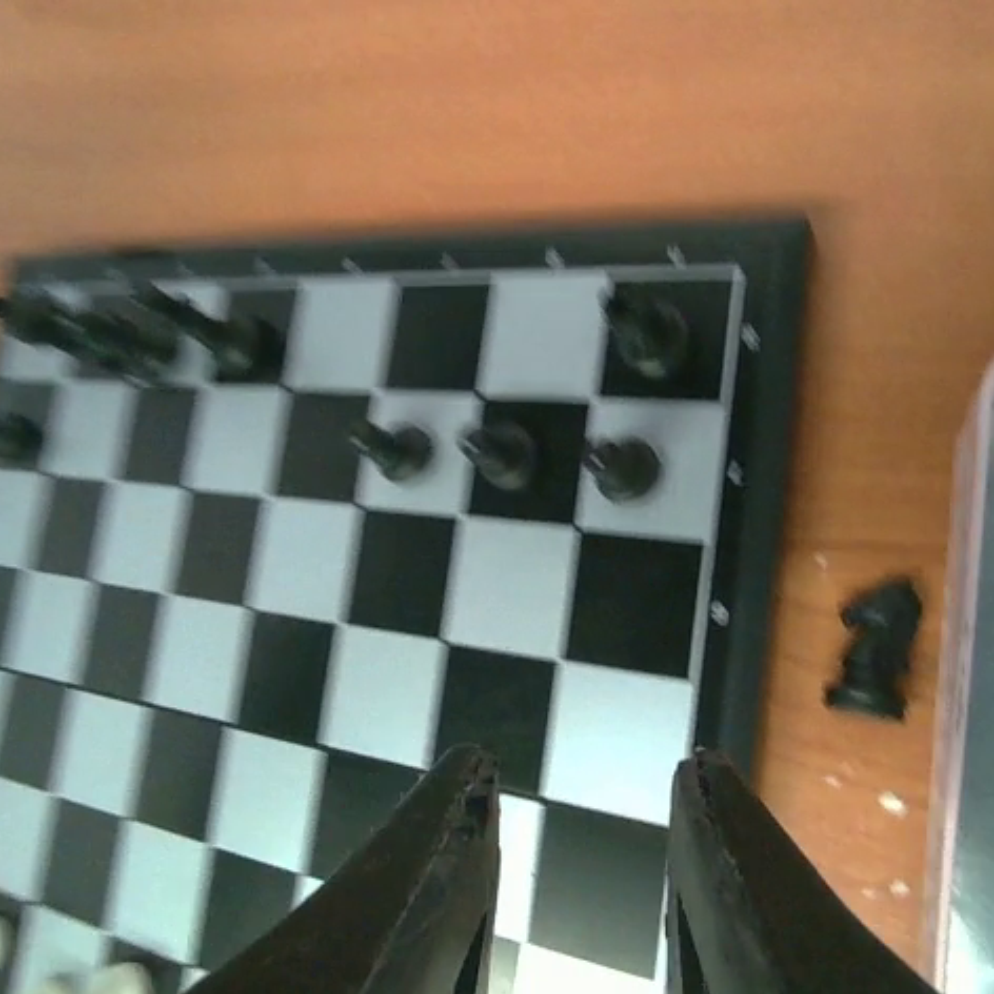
> distance camera the pawn at (x=626, y=468)
roughly 18.6 cm
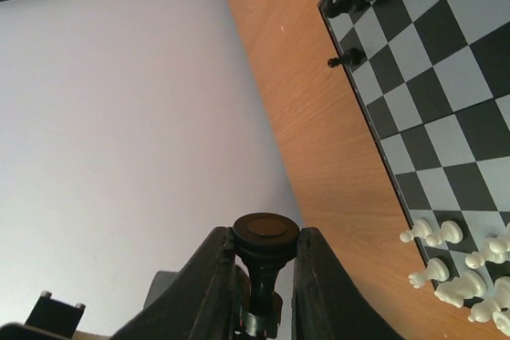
> distance camera the board at (x=452, y=86)
roughly 21.6 cm
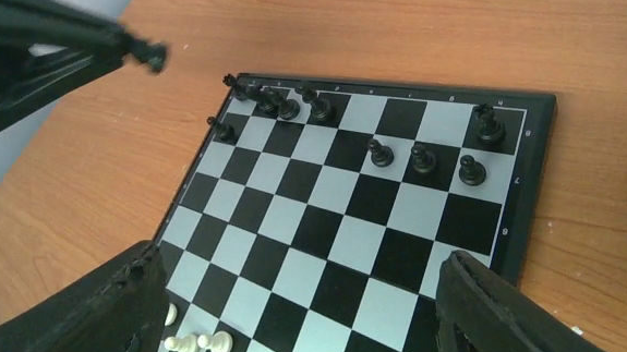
> distance camera the pawn at (x=381, y=154)
roughly 29.1 cm
